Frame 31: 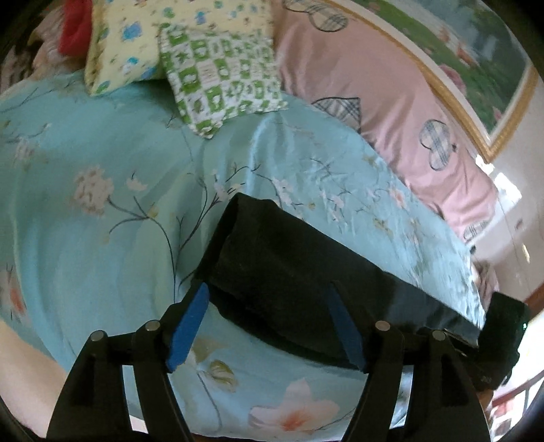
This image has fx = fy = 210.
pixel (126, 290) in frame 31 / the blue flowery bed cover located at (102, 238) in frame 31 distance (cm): 6
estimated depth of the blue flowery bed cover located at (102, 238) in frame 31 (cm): 15
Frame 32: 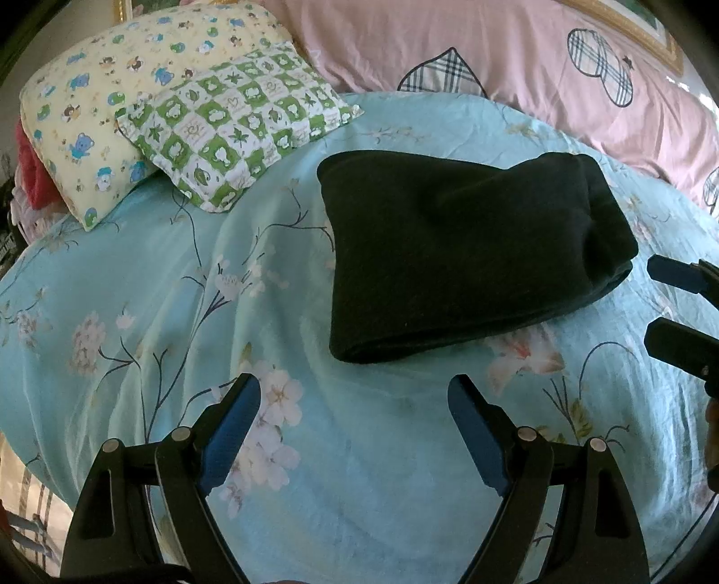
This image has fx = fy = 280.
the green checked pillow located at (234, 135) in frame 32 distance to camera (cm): 28
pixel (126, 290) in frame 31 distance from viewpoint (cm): 14
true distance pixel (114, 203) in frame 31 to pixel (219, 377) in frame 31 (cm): 20
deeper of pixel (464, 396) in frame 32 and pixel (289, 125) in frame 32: pixel (289, 125) in frame 32
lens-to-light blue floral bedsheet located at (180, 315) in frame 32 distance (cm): 18
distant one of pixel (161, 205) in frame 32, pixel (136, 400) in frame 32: pixel (161, 205) in frame 32
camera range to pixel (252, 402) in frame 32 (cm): 10
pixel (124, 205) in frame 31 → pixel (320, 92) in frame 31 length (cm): 63
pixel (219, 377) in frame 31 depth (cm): 14
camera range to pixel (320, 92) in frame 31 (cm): 55
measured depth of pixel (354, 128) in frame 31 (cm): 60
